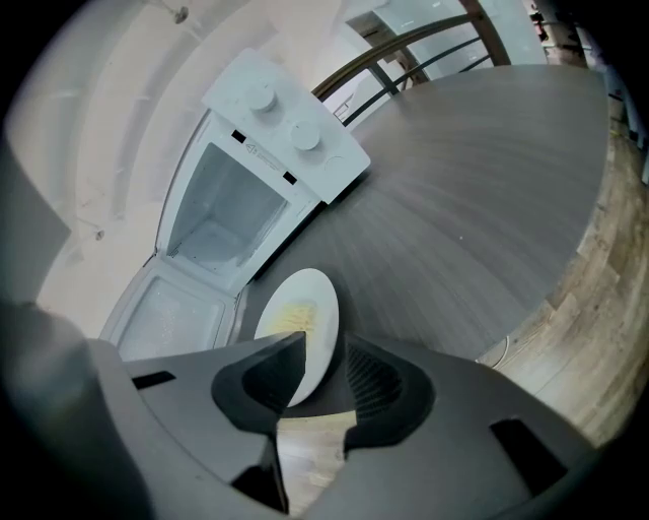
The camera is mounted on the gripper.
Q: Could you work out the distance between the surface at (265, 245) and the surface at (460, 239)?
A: Approximately 30.9 cm.
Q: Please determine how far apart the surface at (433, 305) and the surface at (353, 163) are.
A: Approximately 21.0 cm.
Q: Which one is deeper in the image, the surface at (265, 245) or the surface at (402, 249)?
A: The surface at (265, 245).
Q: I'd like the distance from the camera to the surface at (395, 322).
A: Approximately 9.6 cm.
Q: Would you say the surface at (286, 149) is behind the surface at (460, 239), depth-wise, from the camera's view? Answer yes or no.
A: Yes.
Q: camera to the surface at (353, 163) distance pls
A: Approximately 20.3 cm.
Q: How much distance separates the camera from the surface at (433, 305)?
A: Approximately 8.3 cm.
